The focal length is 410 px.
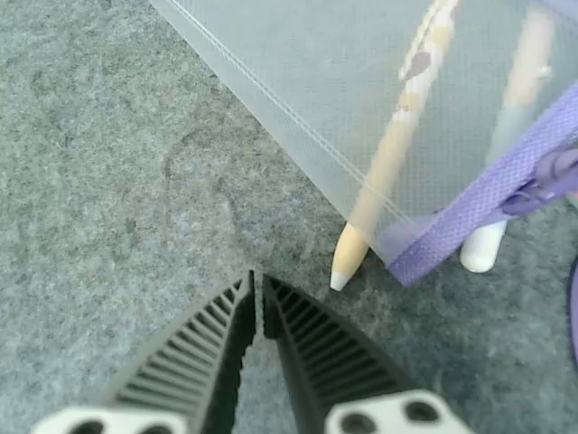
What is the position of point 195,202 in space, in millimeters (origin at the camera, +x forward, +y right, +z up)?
(168, -38, 6)

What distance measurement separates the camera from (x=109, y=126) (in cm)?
18.1

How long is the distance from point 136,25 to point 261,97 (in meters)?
0.074

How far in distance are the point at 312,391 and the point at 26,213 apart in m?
0.153

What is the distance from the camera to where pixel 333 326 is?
0.105 meters

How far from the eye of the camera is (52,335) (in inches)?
6.28

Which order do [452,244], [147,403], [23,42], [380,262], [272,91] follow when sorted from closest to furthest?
1. [147,403]
2. [452,244]
3. [380,262]
4. [272,91]
5. [23,42]

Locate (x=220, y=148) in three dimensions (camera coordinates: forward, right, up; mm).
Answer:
(173, -28, 29)

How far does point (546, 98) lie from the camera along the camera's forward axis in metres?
0.163

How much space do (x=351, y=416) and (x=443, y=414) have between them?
16mm

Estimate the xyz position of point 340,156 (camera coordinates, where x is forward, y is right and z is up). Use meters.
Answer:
(0.166, 0.021, 0.025)

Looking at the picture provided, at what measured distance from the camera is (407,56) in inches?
6.88

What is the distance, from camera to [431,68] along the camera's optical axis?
17.2 centimetres

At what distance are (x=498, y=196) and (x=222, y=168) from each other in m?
0.103

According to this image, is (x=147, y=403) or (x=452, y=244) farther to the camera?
(x=452, y=244)

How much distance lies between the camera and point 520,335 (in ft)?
0.465

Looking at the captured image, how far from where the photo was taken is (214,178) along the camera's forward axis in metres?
0.169

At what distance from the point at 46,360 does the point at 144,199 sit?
72 mm

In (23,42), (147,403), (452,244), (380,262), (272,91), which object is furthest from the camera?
(23,42)

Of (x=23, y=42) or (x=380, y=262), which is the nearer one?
(x=380, y=262)

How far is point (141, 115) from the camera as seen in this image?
0.181 m

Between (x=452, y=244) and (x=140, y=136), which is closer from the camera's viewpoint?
(x=452, y=244)
